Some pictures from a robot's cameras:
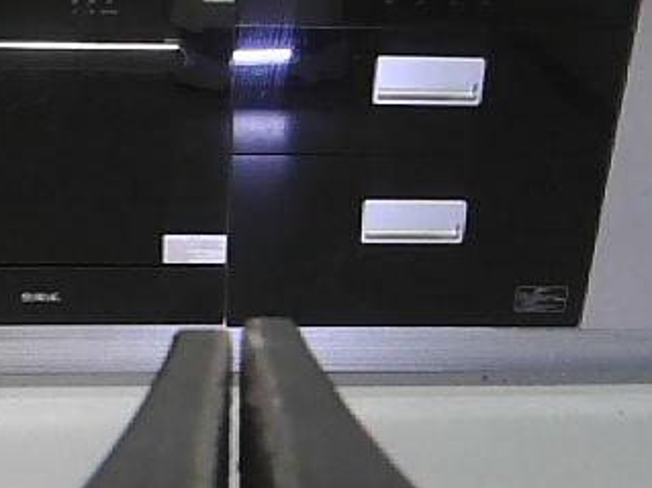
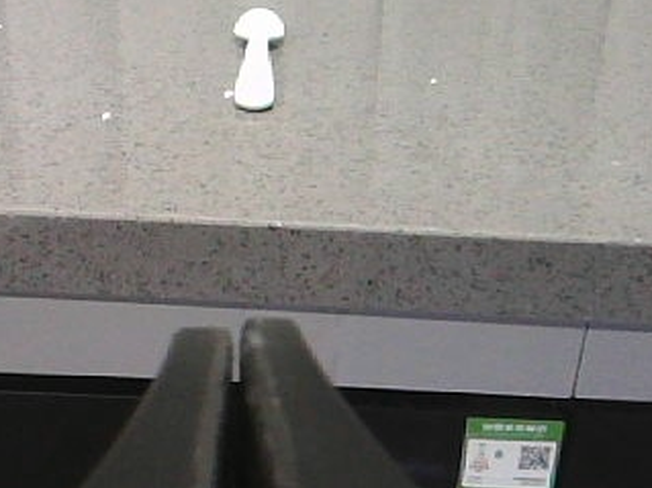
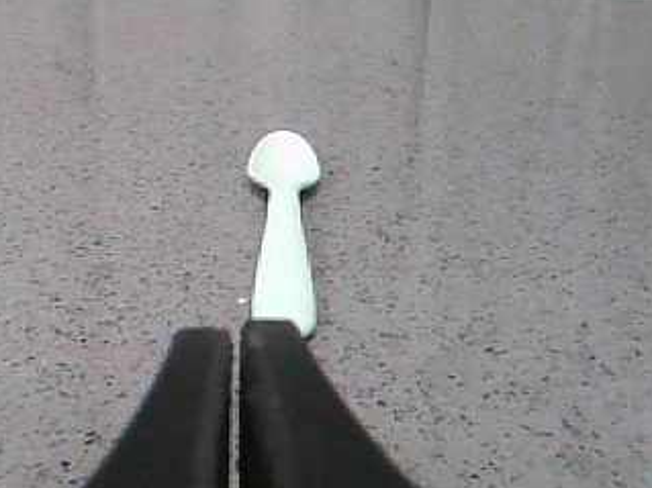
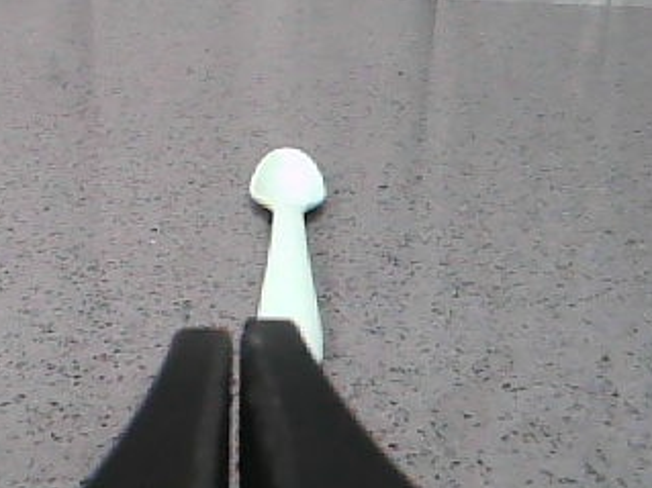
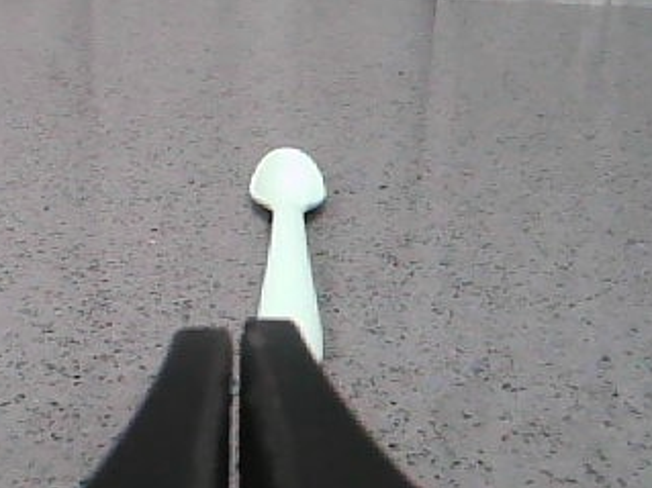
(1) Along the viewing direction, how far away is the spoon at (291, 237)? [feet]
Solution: 1.3
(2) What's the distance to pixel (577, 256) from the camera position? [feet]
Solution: 1.4
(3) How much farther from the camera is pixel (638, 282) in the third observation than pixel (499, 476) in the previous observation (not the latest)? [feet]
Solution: 0.3
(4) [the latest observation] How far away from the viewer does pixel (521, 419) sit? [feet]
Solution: 1.1
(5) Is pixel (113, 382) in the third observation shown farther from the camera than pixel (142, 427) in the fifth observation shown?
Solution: Yes.
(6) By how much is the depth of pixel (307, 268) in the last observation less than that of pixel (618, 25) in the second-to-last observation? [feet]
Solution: 1.2
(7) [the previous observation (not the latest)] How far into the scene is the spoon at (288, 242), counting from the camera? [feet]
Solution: 1.3
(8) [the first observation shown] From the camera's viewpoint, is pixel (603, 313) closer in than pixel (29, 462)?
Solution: No.
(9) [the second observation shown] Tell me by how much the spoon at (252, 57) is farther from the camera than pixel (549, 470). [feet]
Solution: 0.3
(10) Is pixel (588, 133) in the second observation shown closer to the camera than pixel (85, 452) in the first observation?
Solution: Yes.
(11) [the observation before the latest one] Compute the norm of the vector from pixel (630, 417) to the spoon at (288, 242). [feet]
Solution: 0.4
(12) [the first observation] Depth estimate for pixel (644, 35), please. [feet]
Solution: 5.0
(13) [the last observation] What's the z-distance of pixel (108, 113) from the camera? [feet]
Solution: 1.7
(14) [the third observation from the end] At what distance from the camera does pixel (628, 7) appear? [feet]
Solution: 2.6
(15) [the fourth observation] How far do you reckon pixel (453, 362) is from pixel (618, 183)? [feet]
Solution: 0.6
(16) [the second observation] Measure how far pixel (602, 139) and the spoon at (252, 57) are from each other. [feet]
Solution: 0.6
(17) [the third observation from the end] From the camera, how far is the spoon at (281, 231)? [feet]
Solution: 1.3
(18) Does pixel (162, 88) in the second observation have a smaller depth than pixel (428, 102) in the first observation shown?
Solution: Yes.
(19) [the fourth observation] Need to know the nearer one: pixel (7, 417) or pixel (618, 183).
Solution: pixel (7, 417)
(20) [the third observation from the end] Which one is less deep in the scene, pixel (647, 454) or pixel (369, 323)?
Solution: pixel (647, 454)
